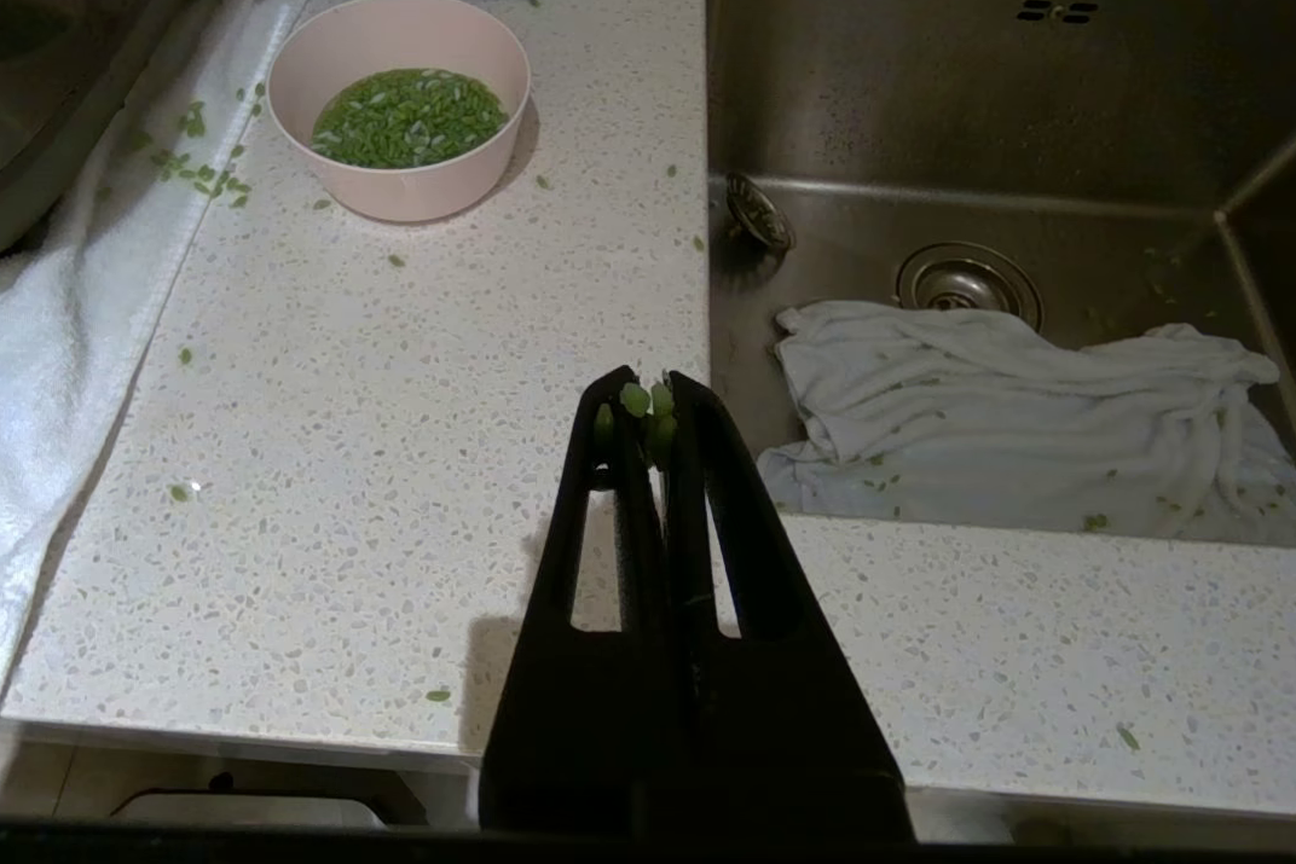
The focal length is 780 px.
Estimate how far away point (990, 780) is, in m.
0.274
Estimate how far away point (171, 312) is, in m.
0.364
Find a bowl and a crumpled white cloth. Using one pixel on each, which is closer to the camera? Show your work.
Bowl: pixel (400, 177), depth ≈ 34.8 cm
Crumpled white cloth: pixel (1022, 404), depth ≈ 58.1 cm
Comparison: 34.8 < 58.1
Answer: bowl
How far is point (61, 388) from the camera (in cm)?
33.8
